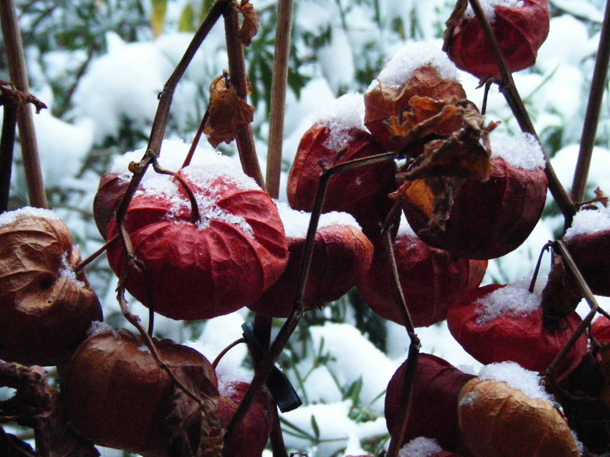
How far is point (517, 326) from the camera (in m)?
0.307
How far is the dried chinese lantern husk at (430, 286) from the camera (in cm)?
34.1
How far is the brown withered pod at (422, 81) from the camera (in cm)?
31.3
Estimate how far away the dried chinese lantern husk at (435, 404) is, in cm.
32.9
